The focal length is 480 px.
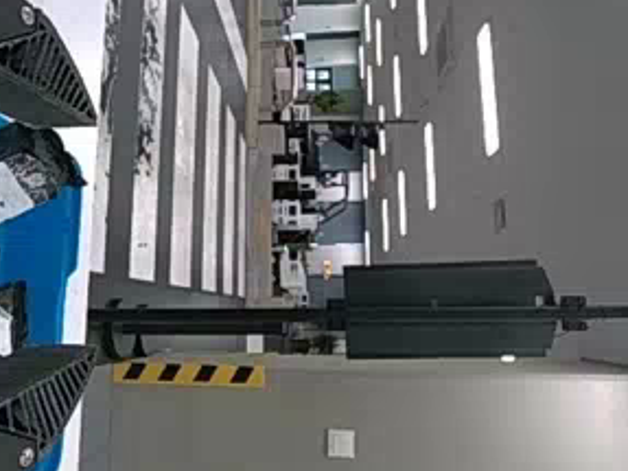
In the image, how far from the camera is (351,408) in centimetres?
232.6

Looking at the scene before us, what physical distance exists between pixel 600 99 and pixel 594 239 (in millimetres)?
830

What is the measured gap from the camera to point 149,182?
9.722 feet

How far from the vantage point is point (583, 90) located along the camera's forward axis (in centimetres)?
315.1

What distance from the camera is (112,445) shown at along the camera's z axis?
232.0 centimetres

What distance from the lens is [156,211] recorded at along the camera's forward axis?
308.7cm

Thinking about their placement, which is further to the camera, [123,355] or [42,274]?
[123,355]

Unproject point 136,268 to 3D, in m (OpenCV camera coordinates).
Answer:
(-1.061, 0.196, 2.738)

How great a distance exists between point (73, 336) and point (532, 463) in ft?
7.534

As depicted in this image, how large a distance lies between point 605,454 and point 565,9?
2.750 meters

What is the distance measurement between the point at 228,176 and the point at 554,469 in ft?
13.797

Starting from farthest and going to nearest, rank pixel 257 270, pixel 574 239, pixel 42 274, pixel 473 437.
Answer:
pixel 257 270, pixel 574 239, pixel 473 437, pixel 42 274

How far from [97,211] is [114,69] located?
809mm

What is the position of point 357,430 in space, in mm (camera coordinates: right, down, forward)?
(201, 933, 2311)

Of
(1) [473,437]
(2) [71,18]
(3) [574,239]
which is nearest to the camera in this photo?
(2) [71,18]

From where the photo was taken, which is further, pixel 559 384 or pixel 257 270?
pixel 257 270

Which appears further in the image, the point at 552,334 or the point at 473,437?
the point at 473,437

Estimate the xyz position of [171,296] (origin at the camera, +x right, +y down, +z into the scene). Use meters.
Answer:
(-1.053, 0.452, 3.409)

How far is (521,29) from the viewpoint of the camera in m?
4.012

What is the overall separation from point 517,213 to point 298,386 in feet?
8.728

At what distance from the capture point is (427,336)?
1738mm

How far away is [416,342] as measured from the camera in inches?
68.98

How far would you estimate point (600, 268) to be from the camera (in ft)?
9.781
